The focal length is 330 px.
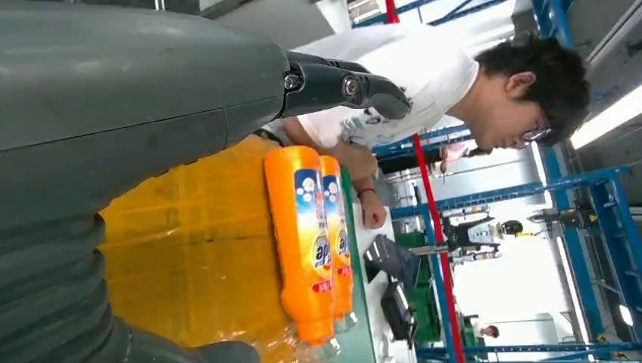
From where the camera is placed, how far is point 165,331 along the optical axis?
10.78 inches

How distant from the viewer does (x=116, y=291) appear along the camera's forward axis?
0.242 m
